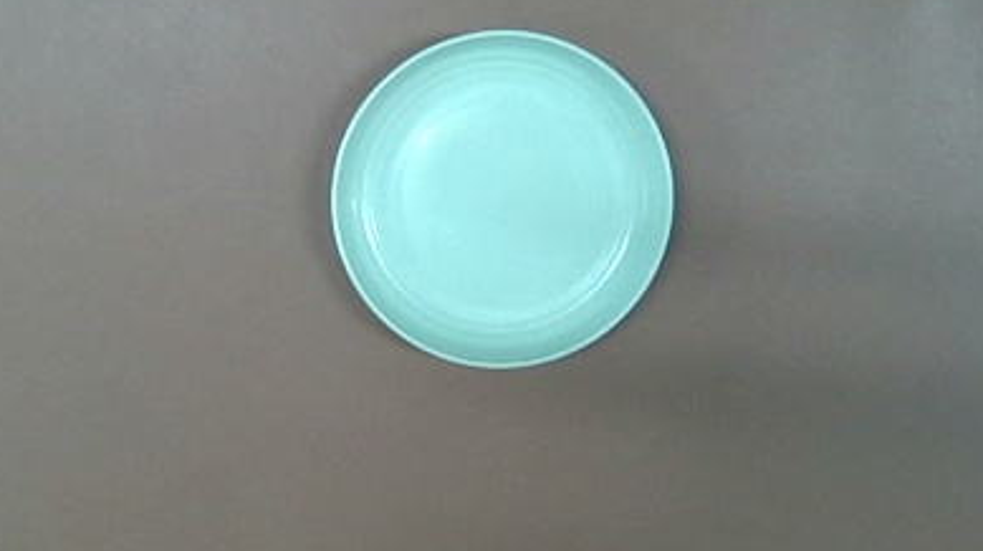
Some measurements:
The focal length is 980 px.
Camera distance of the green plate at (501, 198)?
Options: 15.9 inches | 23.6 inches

23.6 inches

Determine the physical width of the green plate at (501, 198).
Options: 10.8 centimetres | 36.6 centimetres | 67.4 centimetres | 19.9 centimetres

19.9 centimetres

